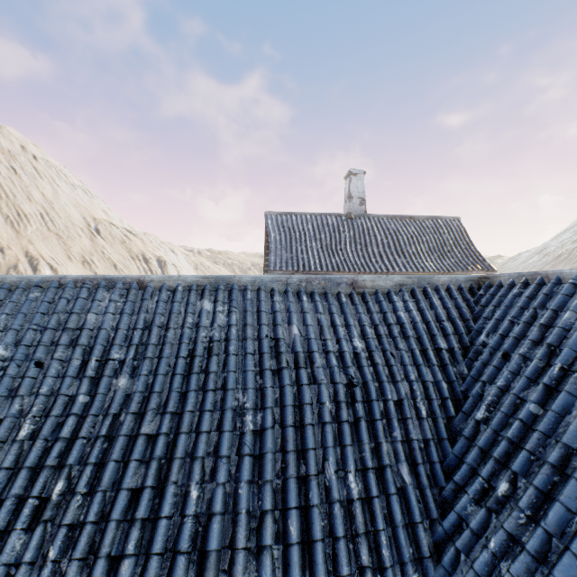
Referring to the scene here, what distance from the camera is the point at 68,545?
2256 millimetres

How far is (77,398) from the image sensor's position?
2908mm

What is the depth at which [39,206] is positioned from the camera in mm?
57938

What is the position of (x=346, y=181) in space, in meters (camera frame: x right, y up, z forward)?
(3.08, 5.66, 15.28)

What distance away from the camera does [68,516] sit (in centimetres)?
234

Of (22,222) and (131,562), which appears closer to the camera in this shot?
(131,562)

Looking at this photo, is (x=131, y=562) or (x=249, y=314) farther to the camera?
(x=249, y=314)

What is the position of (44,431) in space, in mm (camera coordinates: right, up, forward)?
(-2283, -1338, 2701)

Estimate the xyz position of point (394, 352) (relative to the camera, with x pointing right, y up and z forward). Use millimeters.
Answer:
(1317, -790, 3586)

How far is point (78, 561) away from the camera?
2.17m

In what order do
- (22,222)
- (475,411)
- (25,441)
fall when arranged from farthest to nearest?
(22,222), (475,411), (25,441)

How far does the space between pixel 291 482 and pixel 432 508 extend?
130cm

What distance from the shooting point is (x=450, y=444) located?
9.93ft

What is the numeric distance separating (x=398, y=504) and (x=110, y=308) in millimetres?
3727

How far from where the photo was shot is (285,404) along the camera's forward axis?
9.96 feet

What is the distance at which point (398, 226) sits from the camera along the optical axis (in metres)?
14.3

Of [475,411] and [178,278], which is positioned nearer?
[475,411]

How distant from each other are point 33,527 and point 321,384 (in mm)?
2697

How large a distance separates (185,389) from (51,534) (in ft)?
4.66

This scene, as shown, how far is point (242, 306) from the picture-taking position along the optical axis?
3785 millimetres

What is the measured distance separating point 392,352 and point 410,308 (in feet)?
2.46

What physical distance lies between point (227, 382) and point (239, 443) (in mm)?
607

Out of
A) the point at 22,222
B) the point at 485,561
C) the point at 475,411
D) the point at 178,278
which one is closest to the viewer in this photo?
the point at 485,561
